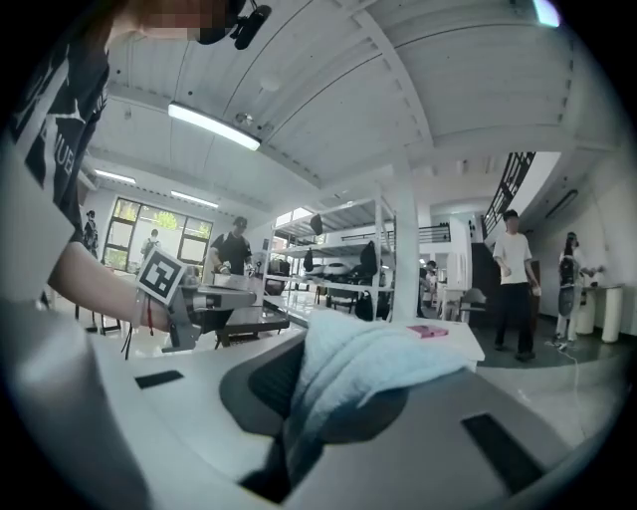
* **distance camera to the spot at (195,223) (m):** 3.90
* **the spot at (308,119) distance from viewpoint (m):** 1.45
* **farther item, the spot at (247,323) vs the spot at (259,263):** spot at (259,263)
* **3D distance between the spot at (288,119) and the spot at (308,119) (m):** 0.25
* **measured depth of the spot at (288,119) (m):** 1.44
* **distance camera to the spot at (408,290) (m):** 1.38
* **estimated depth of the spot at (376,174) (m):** 2.01
